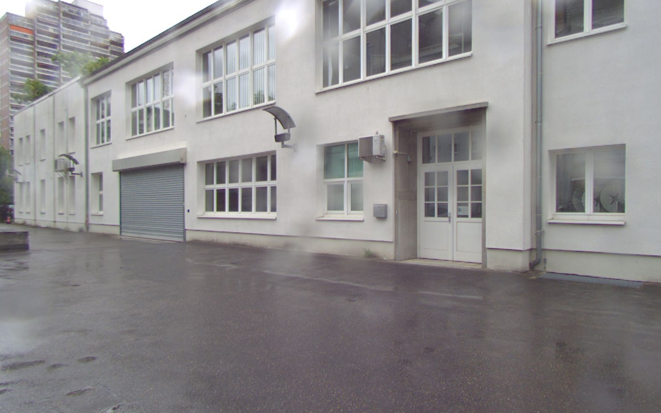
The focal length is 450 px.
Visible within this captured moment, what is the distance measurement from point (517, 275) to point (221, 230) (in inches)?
420

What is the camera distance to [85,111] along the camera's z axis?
25253 millimetres

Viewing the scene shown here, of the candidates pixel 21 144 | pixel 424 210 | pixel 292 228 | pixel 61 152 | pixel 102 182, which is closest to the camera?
pixel 424 210

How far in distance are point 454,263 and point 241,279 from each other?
16.5 ft

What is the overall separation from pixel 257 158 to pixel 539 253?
970cm

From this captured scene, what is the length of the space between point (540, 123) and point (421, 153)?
3085 millimetres

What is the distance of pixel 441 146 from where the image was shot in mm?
13600

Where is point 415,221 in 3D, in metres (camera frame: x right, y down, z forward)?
(2.22, 0.39, 11.95)

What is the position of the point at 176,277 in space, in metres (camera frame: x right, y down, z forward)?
(-3.21, 1.42, 9.16)

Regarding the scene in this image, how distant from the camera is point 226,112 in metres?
16.1

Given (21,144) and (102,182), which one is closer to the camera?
(102,182)

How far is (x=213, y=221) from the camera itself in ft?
55.4

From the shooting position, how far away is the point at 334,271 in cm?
994

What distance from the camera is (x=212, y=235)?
16984mm

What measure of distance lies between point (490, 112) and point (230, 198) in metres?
12.8

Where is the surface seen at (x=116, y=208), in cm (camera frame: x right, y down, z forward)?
(-1114, 10, 2266)

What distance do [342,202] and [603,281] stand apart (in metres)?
6.82

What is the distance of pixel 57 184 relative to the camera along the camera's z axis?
28450 mm

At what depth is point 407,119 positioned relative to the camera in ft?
37.3

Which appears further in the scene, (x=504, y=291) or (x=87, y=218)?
(x=87, y=218)

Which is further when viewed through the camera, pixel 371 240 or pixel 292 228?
pixel 292 228

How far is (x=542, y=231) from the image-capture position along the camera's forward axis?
976 cm

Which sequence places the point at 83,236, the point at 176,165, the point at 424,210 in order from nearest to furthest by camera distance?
the point at 424,210, the point at 176,165, the point at 83,236
